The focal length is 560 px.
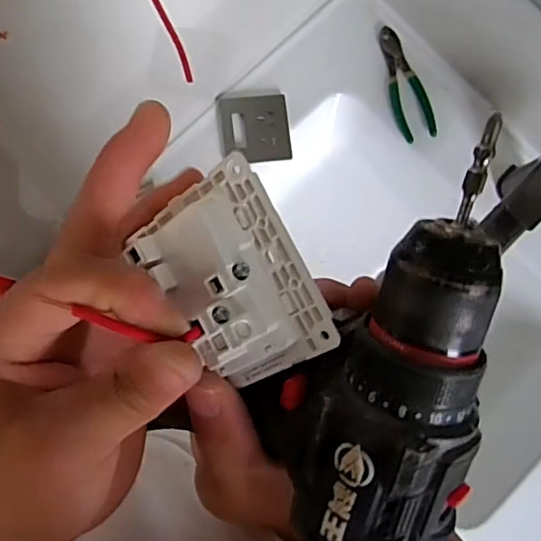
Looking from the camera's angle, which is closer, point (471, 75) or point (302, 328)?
point (302, 328)

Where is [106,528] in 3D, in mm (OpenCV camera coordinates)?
(-95, 149, 327)

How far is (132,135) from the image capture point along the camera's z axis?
211 mm

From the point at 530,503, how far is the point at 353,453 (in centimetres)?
61.9

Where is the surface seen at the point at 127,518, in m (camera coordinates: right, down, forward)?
(-0.086, 0.148, 0.338)

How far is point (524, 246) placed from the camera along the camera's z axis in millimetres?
750

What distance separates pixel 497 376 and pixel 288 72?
47.4 cm

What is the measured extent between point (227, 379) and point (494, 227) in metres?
0.458

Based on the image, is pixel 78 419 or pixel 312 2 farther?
pixel 312 2

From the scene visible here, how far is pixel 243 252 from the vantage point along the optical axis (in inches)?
8.40

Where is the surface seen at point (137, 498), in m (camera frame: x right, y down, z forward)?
(-0.084, 0.144, 0.358)

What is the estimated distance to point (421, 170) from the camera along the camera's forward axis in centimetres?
73.4

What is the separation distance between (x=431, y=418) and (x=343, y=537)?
0.058 meters

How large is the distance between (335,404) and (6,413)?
0.383ft

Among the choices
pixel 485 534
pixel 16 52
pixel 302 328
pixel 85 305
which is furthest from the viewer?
pixel 485 534

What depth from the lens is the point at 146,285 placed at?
19.6 centimetres

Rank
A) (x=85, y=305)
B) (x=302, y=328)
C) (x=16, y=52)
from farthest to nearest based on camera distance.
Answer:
(x=16, y=52) → (x=302, y=328) → (x=85, y=305)

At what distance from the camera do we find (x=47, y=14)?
1.866 ft

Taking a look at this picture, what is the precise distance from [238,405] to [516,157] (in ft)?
2.038

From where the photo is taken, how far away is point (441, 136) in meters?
0.727

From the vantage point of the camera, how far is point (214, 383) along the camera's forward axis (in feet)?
0.769

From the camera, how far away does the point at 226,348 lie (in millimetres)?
208
